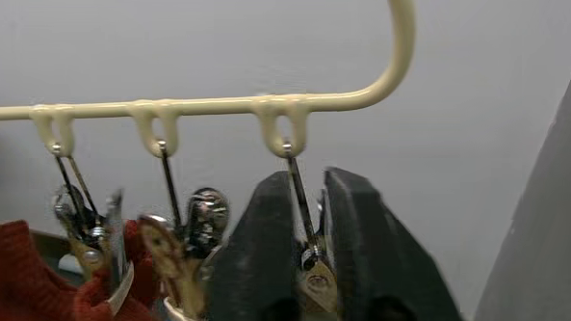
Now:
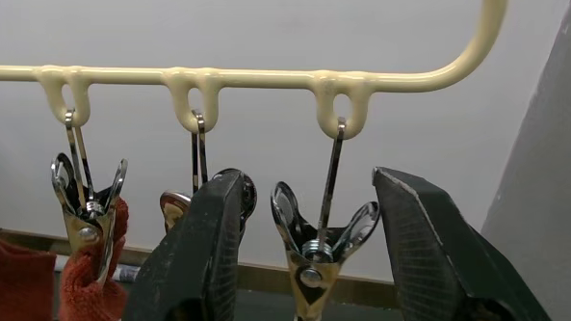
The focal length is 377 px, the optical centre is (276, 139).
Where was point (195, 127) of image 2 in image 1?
moved
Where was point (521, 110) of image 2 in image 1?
[543, 137]
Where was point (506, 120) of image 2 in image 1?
[526, 147]
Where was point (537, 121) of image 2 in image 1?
[560, 150]
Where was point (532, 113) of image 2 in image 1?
[554, 141]
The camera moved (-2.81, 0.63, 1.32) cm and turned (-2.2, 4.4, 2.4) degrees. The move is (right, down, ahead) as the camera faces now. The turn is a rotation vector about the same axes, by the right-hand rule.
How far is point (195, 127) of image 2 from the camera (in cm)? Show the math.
Match in image 1: it moved, so can't triangulate
Depth by eye ≈ 18.3 cm
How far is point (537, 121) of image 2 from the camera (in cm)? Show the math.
Match in image 1: (560, 150)
Lens distortion: small
With the camera's turn undone = (560, 150) rotated by (2.2, -4.4, -2.4) degrees = (517, 125)
Shift in x = 517 − 537 = -20 px
Pixels from centre = 517 − 276 = 241 px
Depth = (focal length × move right − pixels from centre × move ahead) / shift = (377 × (-2.81) − 241 × 1.32) / (-20) = (-1059.37 − 318.12) / (-20) = -1377.49 / (-20) = 68.9 cm
